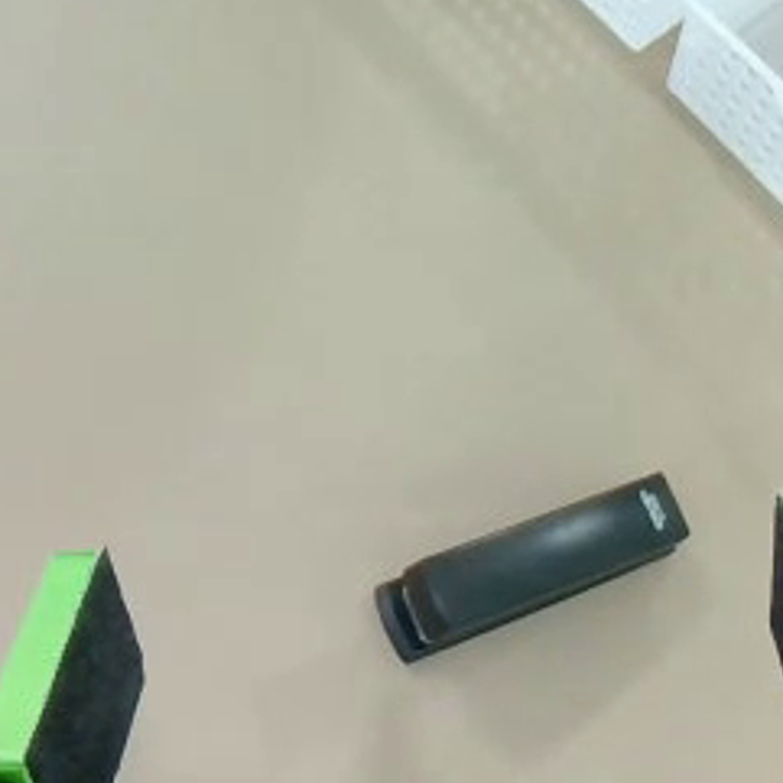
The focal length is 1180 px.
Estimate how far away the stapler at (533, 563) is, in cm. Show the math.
Real size: about 12.0 cm
Edges: (386, 624), (677, 504)
Apparent size = sqrt((677 - 386)^2 + (624 - 504)^2) = 315 px
Distance = focal length * real size / apparent size = 1180 * 12.0 / 315 = 45.0 cm
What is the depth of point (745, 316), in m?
0.51
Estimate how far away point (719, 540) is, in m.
0.46
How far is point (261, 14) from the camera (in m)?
0.57
